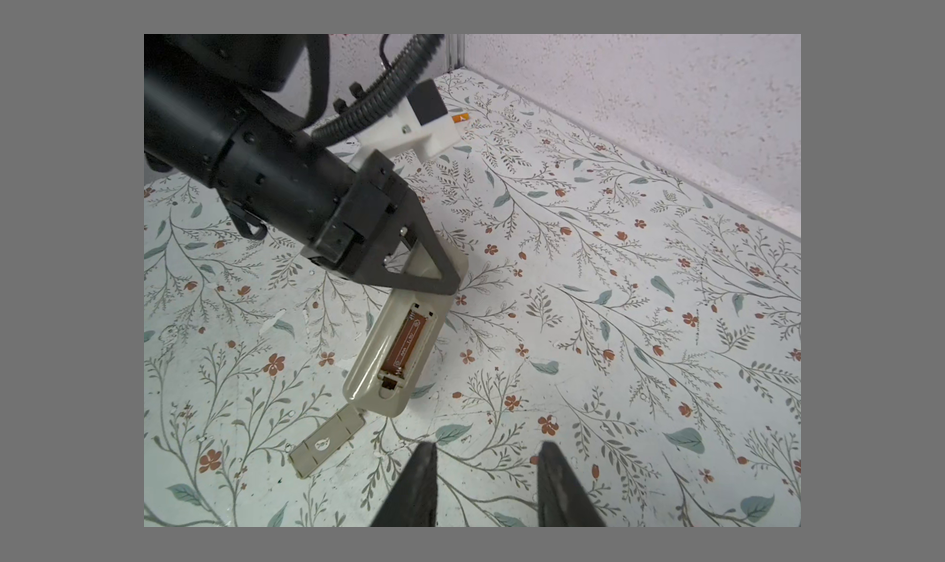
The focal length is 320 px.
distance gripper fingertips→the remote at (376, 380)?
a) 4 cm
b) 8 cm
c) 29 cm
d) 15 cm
d
